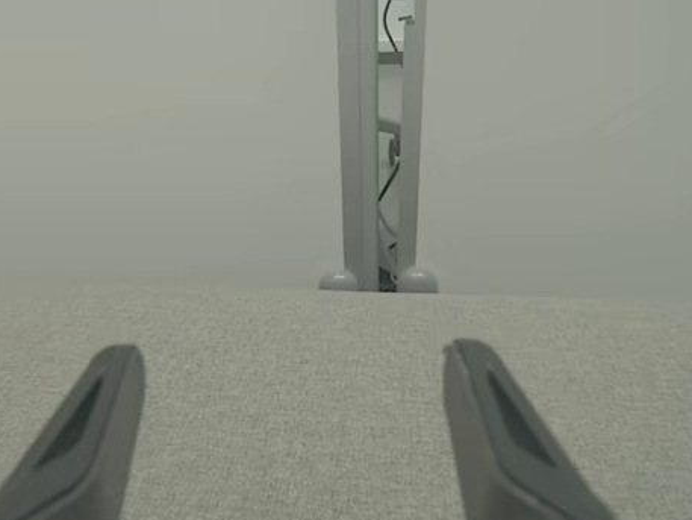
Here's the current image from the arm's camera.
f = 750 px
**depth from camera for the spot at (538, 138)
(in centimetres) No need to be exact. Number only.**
67

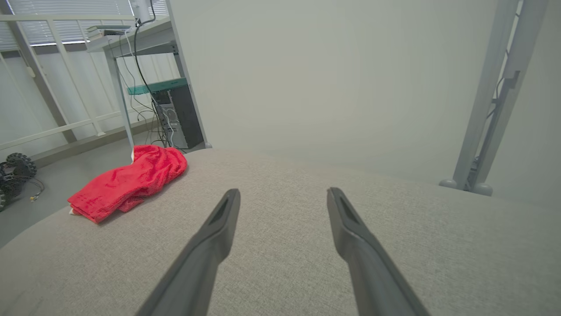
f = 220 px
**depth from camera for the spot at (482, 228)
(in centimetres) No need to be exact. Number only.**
23

